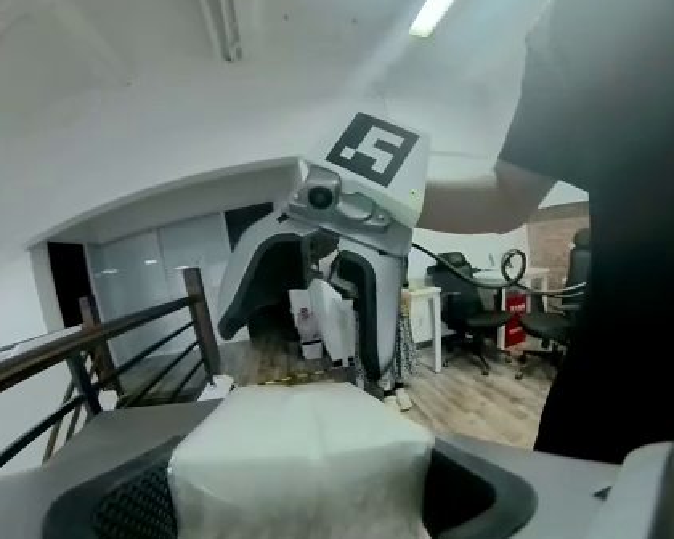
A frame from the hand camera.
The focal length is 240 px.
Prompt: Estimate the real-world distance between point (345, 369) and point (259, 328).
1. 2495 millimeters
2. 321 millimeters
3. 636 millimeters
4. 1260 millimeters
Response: 1

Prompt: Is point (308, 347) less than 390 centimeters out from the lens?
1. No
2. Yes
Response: 2

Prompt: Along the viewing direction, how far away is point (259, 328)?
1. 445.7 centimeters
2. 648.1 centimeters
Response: 1

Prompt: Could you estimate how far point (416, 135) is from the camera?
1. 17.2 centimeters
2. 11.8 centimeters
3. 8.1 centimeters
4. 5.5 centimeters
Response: 1

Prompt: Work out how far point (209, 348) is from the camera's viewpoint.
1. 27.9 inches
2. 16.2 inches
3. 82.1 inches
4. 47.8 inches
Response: 3

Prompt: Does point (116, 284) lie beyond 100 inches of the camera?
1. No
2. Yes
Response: 2

